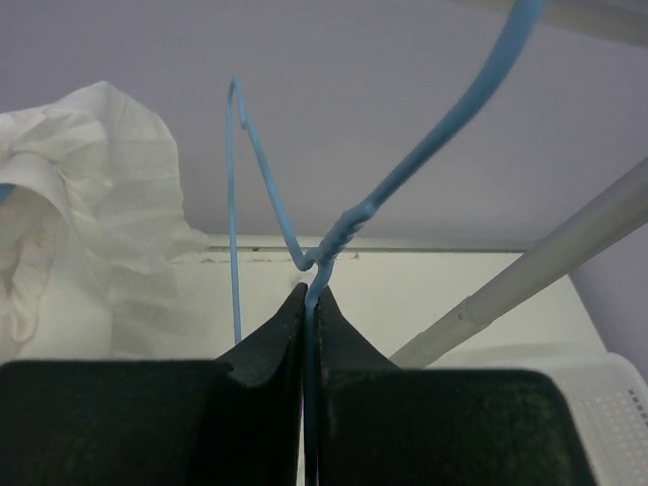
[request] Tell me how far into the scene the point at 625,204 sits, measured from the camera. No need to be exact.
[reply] ~0.15 m
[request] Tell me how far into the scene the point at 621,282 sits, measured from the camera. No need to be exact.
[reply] ~0.72 m
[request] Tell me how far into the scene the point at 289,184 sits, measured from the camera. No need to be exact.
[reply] ~0.54 m
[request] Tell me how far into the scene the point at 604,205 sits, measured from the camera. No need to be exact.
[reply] ~0.16 m
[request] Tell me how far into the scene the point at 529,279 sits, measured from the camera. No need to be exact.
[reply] ~0.20 m
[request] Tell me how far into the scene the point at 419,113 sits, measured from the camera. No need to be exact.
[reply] ~0.47 m
